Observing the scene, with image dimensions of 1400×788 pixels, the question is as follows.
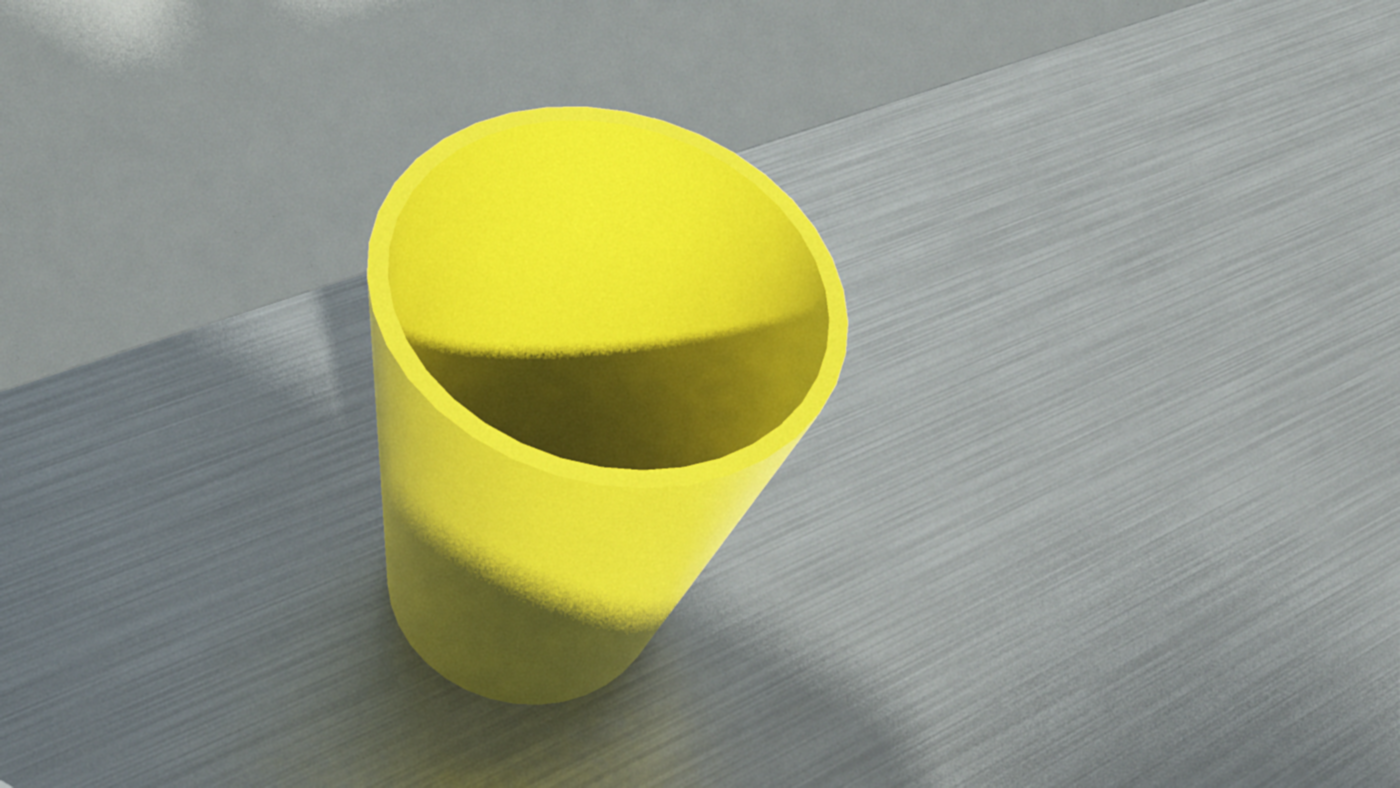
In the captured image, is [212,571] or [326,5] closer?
[212,571]

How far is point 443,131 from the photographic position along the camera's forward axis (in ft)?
4.723

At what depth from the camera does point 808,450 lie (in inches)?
15.12

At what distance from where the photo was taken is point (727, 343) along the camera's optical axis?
0.317m

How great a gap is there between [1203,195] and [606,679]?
0.216 metres

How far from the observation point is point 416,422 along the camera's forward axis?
26.8 centimetres

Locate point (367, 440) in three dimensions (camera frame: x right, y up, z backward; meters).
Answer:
(-0.066, -0.009, -0.361)

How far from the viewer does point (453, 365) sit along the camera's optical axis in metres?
0.327

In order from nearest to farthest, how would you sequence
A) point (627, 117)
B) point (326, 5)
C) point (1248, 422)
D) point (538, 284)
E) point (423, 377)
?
point (423, 377), point (627, 117), point (538, 284), point (1248, 422), point (326, 5)

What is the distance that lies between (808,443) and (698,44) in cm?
122.2

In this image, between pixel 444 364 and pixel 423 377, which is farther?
pixel 444 364

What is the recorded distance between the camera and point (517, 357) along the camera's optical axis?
33.6cm

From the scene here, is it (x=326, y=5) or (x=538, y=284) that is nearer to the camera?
(x=538, y=284)

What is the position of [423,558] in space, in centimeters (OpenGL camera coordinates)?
(-4.6, -2.7, -30.1)

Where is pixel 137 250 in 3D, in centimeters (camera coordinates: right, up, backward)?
(-40.2, 10.2, -130.4)

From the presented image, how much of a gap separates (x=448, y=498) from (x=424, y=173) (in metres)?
0.051

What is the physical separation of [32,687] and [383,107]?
116.6cm

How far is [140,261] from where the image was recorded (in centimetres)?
129.9

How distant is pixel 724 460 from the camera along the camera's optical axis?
10.40 inches

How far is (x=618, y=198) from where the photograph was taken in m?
0.311

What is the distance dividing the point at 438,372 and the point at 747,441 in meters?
0.057

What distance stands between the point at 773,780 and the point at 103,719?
0.392ft

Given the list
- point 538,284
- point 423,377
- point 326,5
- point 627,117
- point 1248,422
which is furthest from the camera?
point 326,5
